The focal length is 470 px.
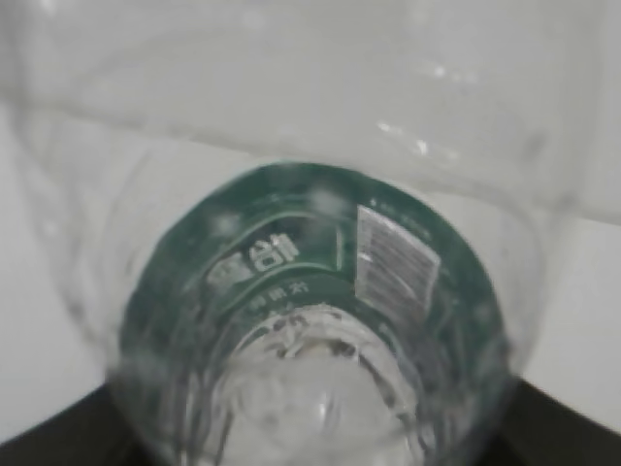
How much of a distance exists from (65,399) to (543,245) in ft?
1.402

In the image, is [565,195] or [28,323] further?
[565,195]

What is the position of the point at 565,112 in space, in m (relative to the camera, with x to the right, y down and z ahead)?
(0.240, -0.098, 0.457)

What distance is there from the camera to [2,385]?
1.156ft

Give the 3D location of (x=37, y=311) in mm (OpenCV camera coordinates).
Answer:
(-232, 80, 404)

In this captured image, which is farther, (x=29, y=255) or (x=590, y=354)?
(x=29, y=255)

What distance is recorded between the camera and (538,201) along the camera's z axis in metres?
0.489

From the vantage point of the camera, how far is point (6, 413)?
337mm

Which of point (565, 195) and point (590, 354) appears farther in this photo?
point (565, 195)

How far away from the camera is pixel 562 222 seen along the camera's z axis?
0.482 meters

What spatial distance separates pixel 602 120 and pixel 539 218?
10.5 centimetres

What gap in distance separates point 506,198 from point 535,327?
145mm

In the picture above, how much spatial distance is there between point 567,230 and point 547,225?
20 mm

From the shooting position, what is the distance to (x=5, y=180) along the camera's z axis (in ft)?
1.613

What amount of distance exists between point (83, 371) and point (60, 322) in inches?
2.19

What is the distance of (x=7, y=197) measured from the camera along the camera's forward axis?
1.644 ft

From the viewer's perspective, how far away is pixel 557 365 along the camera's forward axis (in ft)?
1.194

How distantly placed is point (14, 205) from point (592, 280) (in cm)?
57.1

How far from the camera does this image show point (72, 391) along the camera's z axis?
0.350 m

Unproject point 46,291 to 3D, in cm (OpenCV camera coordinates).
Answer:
(-23.3, 6.6, 41.9)

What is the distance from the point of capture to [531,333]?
38.6cm
